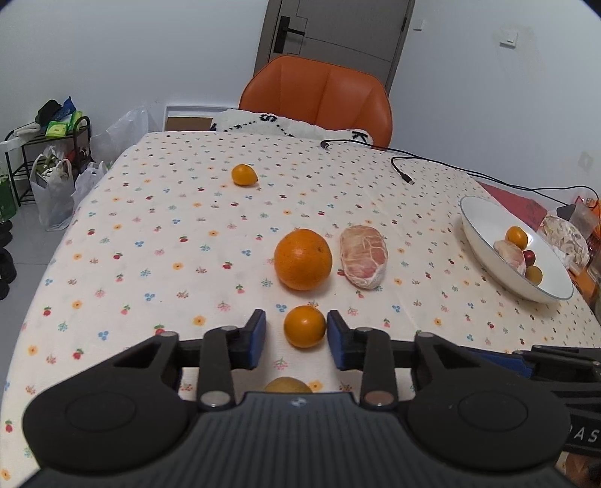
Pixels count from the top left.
Q: How far does point 174,149 lie from the point of view of this shot? (Unit: millimeters)
A: 349 millimeters
Q: Give me the direct distance from point 490,108 to point 500,100. (Unit: millimeters)
A: 64 millimeters
Q: Straight-line distance, point 337,24 to point 275,335? (Unit: millimeters)
A: 1760 millimeters
Q: Between point 174,149 and point 224,225, what's the distance? (Unit: millimeters)
A: 197 millimeters
Q: closer one? point 224,225 / point 490,108
A: point 224,225
Q: Which is the far one, point 437,262 or point 337,24?
A: point 337,24
Q: For this image, determine the depth of point 275,335. (Unit: millimeters)
A: 166 millimeters
